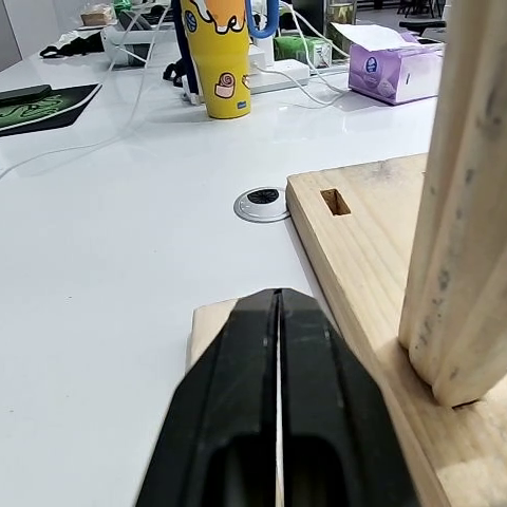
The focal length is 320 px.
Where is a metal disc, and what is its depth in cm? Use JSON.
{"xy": [261, 205], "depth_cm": 28.2}
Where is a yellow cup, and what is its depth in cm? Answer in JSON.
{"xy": [217, 31], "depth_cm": 40.4}
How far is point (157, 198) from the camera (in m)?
0.31
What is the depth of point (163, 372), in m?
0.17
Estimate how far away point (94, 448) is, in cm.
14.4
